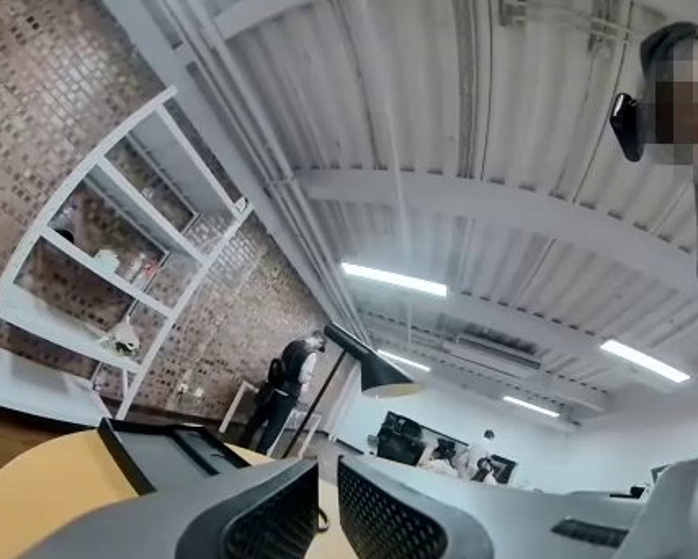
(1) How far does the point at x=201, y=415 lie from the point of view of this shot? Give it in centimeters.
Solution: Relative to the camera, the point at x=201, y=415 sits at a depth of 227.9 centimeters.
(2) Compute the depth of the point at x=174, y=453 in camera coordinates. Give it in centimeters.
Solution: The point at x=174, y=453 is at a depth of 38.3 centimeters.
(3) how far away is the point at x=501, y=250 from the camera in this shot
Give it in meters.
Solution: The distance from the camera to the point at x=501, y=250 is 2.404 meters.
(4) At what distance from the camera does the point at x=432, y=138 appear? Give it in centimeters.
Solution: In camera coordinates, the point at x=432, y=138 has a depth of 187.8 centimeters.
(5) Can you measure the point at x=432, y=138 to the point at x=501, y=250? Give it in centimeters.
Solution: The point at x=432, y=138 and the point at x=501, y=250 are 132.4 centimeters apart.
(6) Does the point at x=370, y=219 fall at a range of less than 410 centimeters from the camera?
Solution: yep
